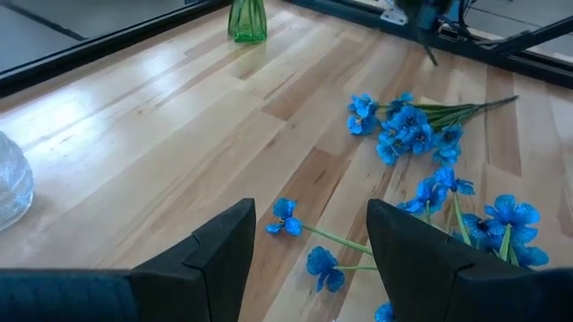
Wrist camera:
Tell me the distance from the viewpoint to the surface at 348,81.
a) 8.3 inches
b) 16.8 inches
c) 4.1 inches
b) 16.8 inches
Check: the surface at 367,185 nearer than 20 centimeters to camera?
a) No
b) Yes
a) No
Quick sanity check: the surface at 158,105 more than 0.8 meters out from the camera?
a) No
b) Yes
a) No
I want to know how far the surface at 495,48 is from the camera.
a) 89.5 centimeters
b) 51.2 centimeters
b) 51.2 centimeters
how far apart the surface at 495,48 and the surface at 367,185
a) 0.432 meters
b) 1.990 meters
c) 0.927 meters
a) 0.432 meters
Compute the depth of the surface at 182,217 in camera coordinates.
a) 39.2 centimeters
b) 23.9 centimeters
b) 23.9 centimeters
